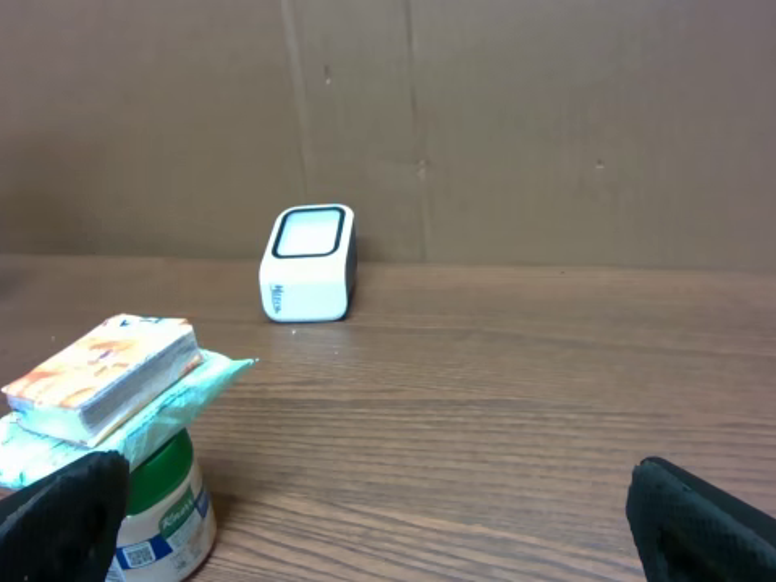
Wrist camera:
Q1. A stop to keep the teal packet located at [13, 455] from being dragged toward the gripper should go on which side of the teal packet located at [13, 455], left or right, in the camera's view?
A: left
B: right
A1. B

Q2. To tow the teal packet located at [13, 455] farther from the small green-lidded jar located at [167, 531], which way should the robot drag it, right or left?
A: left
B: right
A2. A

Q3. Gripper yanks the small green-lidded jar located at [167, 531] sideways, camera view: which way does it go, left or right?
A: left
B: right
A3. B

